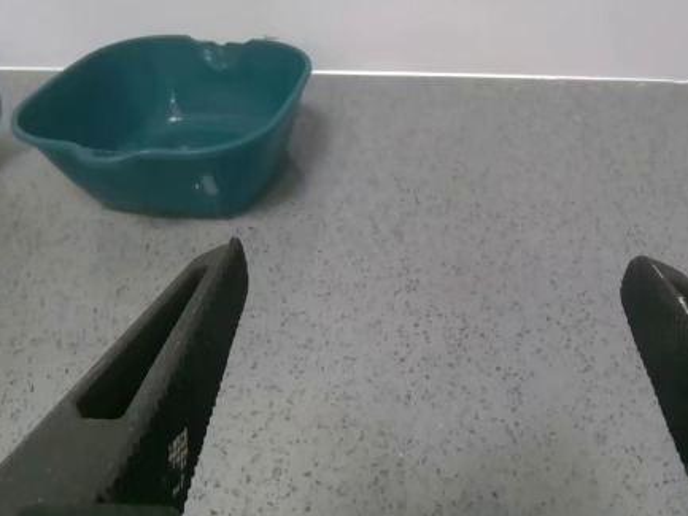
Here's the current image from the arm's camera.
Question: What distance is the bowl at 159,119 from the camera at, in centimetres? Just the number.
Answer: 51.6

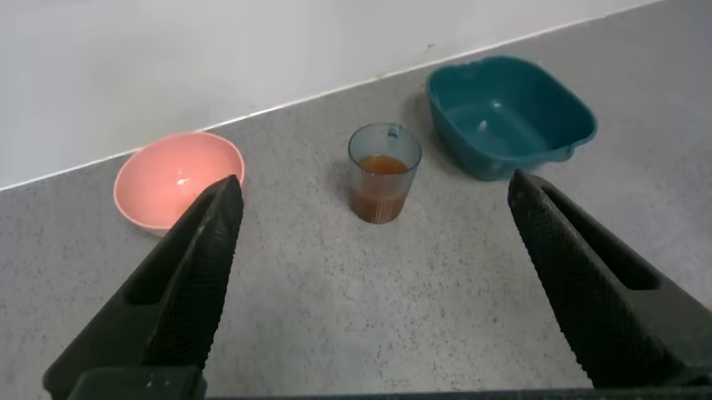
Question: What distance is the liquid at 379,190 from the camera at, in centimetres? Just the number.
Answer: 41.1

